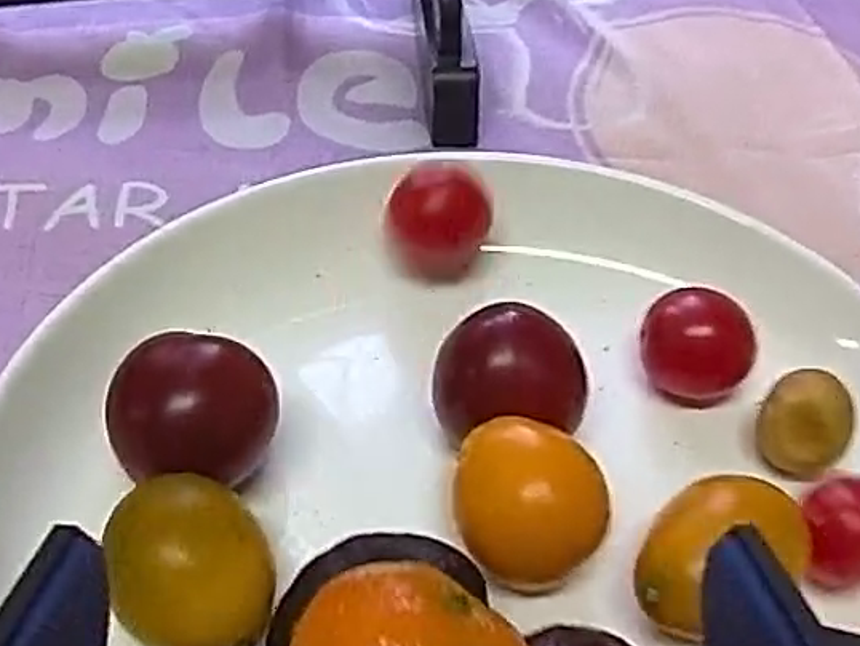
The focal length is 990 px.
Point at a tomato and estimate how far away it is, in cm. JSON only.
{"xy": [697, 341], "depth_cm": 25.1}
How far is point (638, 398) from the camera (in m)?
0.264
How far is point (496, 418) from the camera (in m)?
0.229
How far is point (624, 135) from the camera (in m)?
0.349
